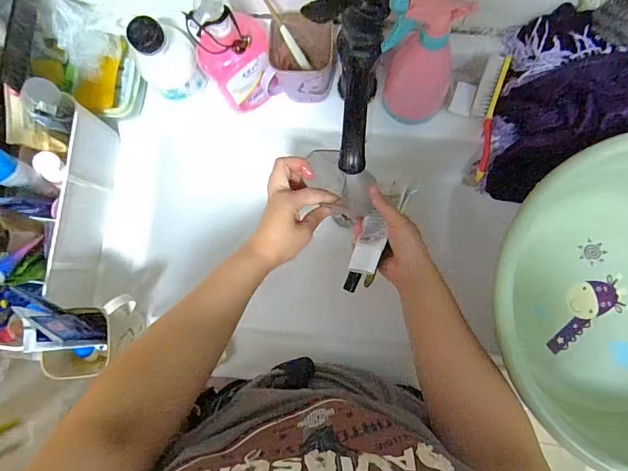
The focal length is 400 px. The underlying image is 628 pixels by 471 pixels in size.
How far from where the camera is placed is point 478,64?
52.1 cm

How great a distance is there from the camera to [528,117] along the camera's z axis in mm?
505

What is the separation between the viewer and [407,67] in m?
0.47

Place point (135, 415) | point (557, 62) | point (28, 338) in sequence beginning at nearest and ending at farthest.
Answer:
point (135, 415) < point (28, 338) < point (557, 62)

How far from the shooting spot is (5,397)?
0.62 m

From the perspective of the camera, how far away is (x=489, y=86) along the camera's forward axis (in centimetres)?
51.5

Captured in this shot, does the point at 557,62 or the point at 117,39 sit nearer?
the point at 557,62

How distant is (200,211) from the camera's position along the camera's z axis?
2.055ft

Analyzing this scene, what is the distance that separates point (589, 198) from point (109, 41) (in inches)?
26.26

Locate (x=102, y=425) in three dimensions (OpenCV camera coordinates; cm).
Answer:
(-16.8, 15.1, 32.1)

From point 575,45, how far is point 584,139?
0.350ft

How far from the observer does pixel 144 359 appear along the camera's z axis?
0.35m

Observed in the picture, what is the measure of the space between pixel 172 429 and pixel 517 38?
0.59 meters

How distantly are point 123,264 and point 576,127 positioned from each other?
61.2 cm

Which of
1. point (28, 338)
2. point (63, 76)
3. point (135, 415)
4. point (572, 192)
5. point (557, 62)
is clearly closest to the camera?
point (135, 415)

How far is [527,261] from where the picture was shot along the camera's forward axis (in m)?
0.53

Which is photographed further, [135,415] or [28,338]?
[28,338]

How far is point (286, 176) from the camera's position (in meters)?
0.49

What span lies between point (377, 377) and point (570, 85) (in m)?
0.41

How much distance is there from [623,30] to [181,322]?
0.55m

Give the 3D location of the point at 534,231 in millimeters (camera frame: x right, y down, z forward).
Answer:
(307, -6, 534)

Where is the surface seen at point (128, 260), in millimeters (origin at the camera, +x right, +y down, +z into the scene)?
(-258, 36, 569)
